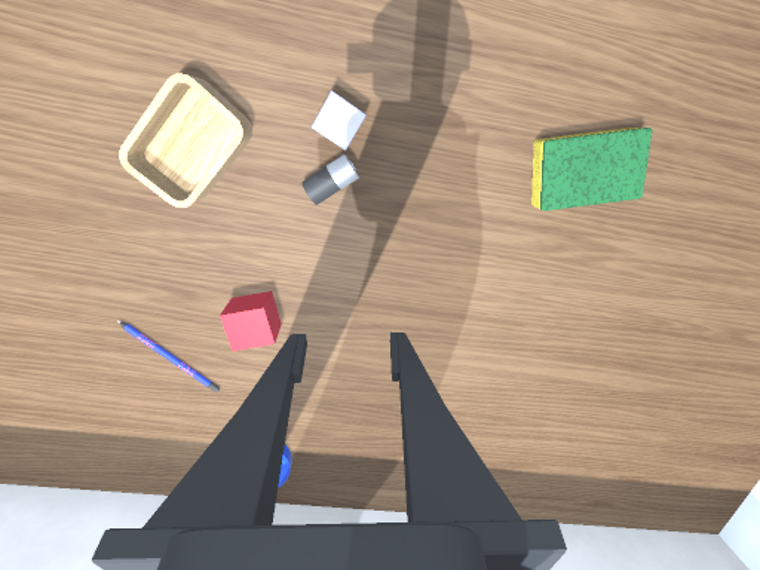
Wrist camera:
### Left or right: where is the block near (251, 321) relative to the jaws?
Left.

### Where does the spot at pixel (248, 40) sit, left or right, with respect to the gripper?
Left.

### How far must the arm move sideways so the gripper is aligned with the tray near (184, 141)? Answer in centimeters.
Left: 16.9 cm.

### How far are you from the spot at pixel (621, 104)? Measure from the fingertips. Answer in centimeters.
About 40.3 cm.

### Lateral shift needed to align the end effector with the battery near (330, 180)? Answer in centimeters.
Left: 3.2 cm.

